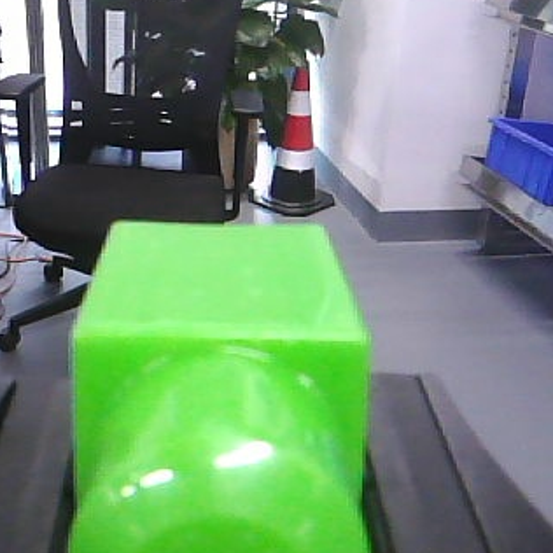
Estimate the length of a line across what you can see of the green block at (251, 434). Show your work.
Actual span ~ 3.0 cm
Edges: (74, 434), (368, 434)
Span in the image = 368 - 74 = 294 px
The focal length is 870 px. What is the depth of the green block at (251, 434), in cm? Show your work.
Depth = focal length * actual span / span in the image = 870 * 3.0 / 294 = 8.9 cm
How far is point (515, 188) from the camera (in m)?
2.304
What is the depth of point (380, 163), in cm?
265.1
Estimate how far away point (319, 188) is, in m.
3.152
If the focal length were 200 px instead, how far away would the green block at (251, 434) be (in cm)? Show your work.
Depth = focal length * actual span / span in the image = 200 * 3.0 / 294 = 2.0 cm
